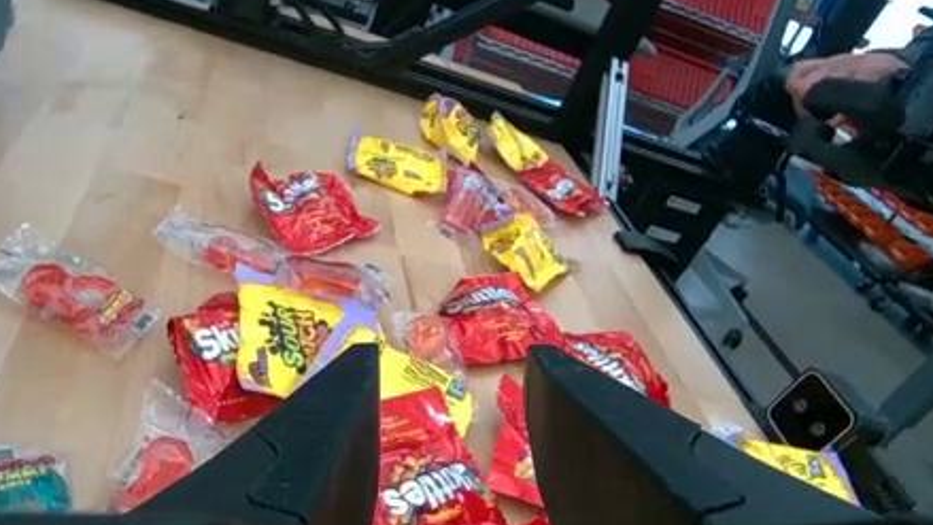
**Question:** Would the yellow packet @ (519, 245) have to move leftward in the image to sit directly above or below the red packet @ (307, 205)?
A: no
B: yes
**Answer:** B: yes

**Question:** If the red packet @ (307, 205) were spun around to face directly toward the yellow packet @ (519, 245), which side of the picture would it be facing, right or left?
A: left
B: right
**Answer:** B: right

